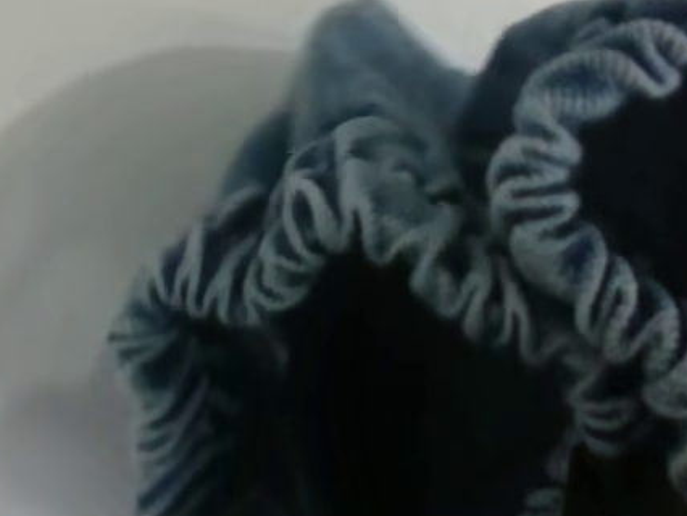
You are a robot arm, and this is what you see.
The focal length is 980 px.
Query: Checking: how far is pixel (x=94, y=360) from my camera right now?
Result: roughly 245 mm
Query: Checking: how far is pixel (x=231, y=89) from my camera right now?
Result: roughly 290 mm
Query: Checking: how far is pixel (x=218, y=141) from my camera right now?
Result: roughly 284 mm
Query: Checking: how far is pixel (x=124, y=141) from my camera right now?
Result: roughly 260 mm
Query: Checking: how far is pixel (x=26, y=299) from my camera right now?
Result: roughly 234 mm
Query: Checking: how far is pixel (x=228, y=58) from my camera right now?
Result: roughly 290 mm
